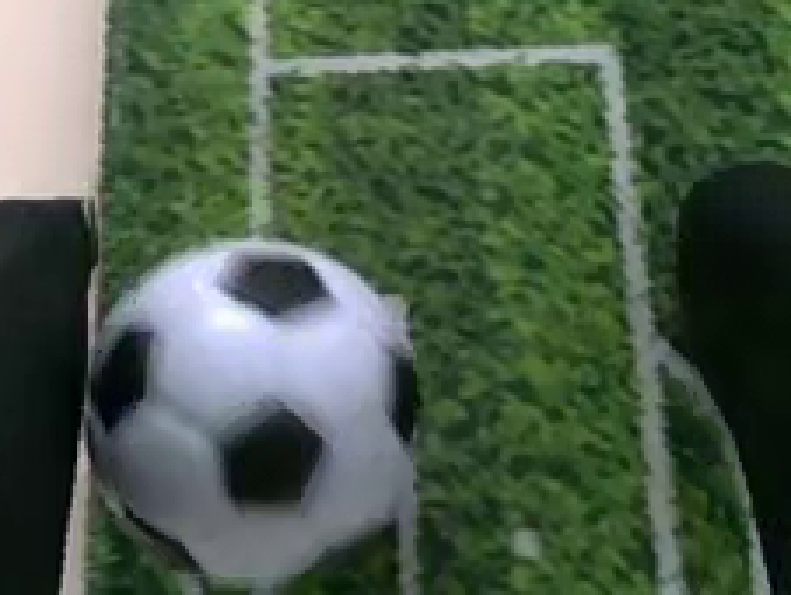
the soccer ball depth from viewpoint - 0.089 metres
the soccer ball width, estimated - 0.022 metres
